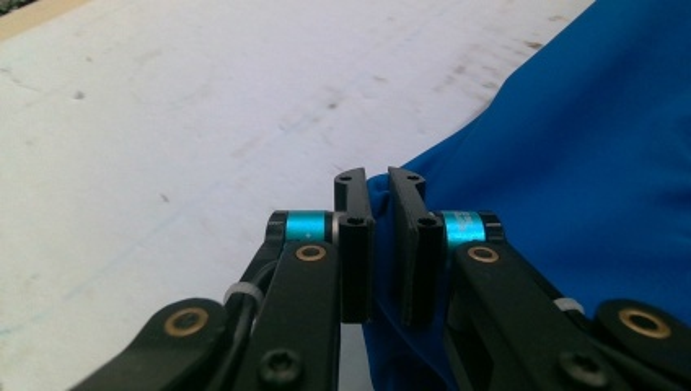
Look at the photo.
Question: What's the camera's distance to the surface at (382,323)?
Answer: 97 millimeters

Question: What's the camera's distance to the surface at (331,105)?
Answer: 190 millimeters

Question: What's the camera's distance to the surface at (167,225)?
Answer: 157 millimeters

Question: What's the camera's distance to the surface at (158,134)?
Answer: 186 millimeters

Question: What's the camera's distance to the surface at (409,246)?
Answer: 81 millimeters

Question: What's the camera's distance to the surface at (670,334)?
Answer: 55 millimeters

